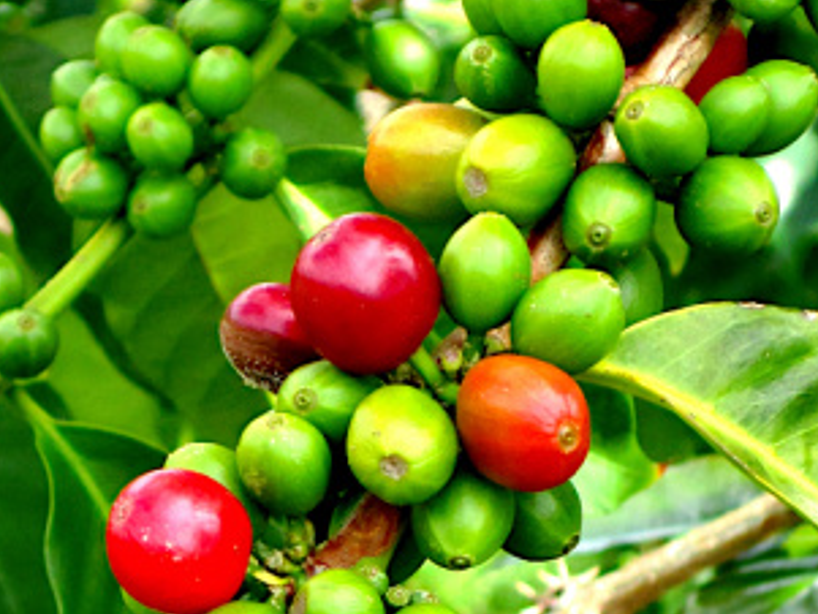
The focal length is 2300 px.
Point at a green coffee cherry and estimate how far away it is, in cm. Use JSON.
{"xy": [517, 169], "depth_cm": 24.6}
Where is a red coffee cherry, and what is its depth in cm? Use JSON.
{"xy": [365, 294], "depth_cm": 23.9}
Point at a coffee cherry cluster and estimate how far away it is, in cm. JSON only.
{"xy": [158, 120], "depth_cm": 29.0}
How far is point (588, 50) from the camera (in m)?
0.246
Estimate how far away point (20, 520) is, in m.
0.348
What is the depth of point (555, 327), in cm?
24.1
